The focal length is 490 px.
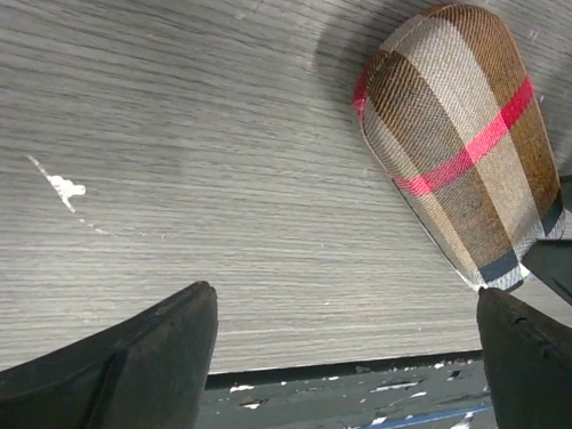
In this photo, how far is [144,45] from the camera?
154 millimetres

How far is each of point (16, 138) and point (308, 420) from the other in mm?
229

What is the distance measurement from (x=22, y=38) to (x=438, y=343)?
268 mm

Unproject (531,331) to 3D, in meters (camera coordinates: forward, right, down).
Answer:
(0.098, 0.052, 0.025)

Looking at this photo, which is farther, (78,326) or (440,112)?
(78,326)

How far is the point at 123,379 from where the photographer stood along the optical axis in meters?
0.093

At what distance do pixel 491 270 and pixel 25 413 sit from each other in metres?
0.189

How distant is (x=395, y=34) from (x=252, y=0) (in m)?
0.046

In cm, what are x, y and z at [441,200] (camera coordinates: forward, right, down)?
(18.2, 5.9, -0.5)

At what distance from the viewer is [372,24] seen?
171 mm

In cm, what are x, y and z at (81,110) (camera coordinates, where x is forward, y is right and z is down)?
(15.9, -6.1, -3.1)

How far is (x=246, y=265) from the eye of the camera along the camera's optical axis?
215mm

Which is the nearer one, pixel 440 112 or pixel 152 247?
pixel 440 112

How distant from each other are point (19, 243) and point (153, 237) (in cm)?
4.2

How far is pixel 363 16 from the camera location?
0.551 feet

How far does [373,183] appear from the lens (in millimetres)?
212

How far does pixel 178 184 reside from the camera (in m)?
0.183

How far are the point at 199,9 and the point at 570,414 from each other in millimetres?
142

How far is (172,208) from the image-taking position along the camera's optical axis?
188mm

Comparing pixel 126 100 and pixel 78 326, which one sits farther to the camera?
pixel 78 326

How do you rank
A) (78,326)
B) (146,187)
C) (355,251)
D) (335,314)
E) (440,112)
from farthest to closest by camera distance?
1. (335,314)
2. (355,251)
3. (78,326)
4. (146,187)
5. (440,112)

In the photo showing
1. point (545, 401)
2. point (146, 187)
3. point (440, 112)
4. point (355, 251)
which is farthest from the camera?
point (355, 251)

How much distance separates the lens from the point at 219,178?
187 mm
